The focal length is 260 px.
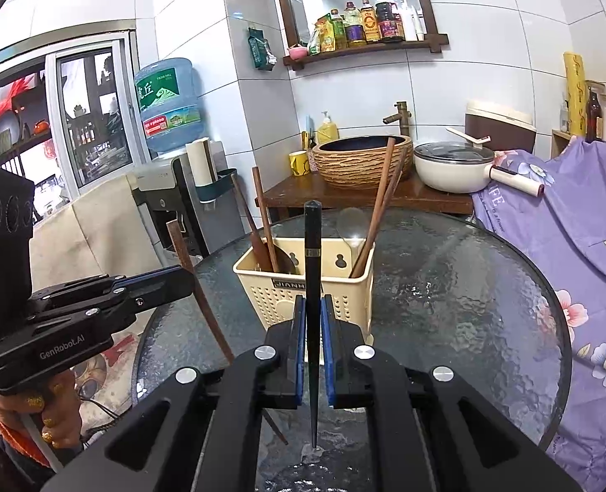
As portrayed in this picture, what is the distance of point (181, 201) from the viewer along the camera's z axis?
2.915 ft

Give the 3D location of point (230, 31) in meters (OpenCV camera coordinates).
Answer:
(-0.297, -0.839, 0.717)

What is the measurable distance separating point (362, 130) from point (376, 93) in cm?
19.9

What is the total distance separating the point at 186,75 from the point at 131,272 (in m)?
0.895

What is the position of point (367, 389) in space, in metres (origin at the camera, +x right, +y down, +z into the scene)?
(0.019, 0.044, 0.068)

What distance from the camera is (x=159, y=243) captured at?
3.688ft

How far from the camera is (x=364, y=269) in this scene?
25.5cm

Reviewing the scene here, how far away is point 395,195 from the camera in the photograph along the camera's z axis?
2.507 feet

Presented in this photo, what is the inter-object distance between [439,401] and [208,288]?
532 mm

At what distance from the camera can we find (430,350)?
0.969 feet

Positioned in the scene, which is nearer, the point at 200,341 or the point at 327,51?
the point at 200,341

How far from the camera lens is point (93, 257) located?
2.702 ft

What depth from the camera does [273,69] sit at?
3.265 feet

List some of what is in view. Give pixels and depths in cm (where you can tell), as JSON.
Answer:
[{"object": "glossy black chopstick", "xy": [312, 250], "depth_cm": 9.9}, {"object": "printed purple cloth", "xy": [583, 225]}, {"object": "matt cream perforated plastic caddy", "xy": [278, 300], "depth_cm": 27.1}]

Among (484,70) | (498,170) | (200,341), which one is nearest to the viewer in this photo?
(200,341)

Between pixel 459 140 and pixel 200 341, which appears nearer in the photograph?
pixel 200 341

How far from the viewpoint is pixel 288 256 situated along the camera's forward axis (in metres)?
0.317

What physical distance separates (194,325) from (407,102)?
45.18 inches
